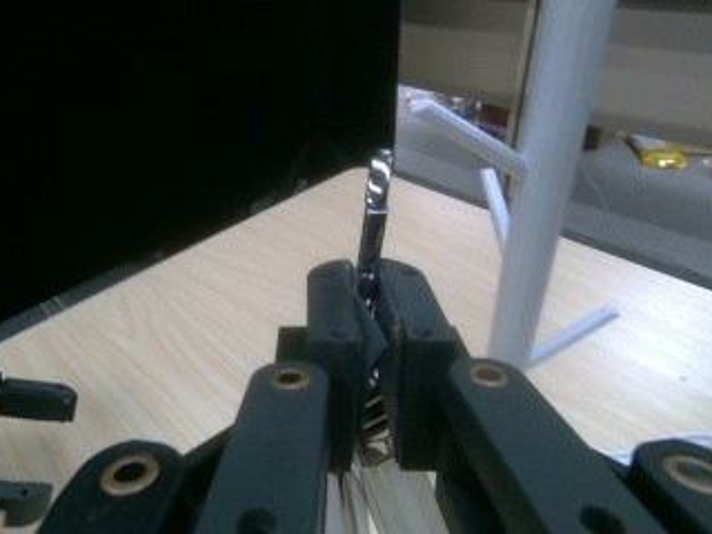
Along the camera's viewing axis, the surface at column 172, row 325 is thirty-nine centimetres out.
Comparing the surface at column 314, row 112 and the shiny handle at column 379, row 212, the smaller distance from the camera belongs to the shiny handle at column 379, row 212.
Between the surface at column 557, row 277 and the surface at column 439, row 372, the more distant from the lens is the surface at column 557, row 277.
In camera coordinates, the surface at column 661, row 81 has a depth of one hundred thirty-seven centimetres.
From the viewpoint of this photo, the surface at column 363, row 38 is one hundred twenty-nine centimetres away.
